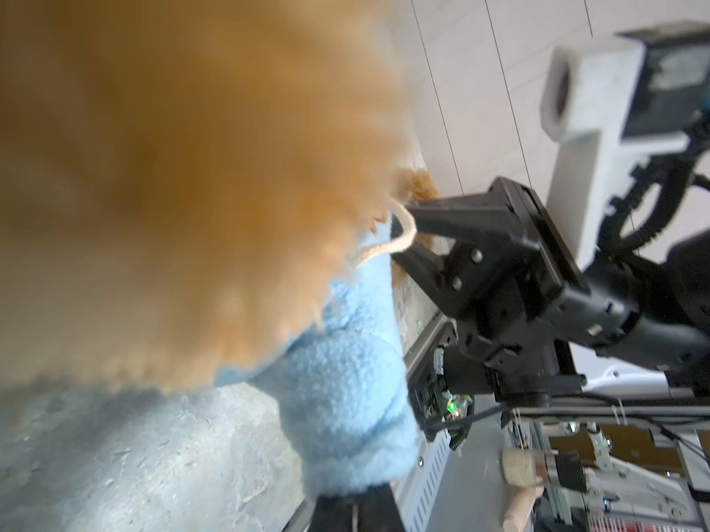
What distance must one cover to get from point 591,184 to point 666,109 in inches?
1.15

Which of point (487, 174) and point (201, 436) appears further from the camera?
point (487, 174)

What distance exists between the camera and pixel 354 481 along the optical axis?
69 mm

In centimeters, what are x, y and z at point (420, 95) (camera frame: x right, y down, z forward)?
(14.0, -34.0, 65.7)

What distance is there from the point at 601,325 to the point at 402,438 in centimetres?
13.7

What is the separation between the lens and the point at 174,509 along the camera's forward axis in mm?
129

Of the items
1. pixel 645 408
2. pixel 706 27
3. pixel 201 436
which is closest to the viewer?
pixel 706 27

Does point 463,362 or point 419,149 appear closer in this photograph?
point 463,362

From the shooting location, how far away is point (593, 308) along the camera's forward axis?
0.470 ft

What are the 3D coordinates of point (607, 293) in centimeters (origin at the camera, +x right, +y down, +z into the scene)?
(12.5, 1.3, 14.7)

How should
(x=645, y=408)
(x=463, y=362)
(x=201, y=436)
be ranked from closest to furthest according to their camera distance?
1. (x=201, y=436)
2. (x=463, y=362)
3. (x=645, y=408)

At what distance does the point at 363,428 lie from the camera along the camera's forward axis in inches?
3.15

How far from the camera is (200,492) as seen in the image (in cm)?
13.9

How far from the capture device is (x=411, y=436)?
0.283 feet

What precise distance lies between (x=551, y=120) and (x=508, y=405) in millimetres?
304

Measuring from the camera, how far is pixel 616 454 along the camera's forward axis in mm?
1005

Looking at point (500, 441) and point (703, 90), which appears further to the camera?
point (500, 441)

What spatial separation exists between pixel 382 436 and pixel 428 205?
0.398 feet

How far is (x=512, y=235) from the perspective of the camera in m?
0.149

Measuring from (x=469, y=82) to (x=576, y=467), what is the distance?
0.708 metres

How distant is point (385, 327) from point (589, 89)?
109mm

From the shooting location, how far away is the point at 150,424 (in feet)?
0.426

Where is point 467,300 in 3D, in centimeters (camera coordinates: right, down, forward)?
(6.8, 2.0, 17.8)
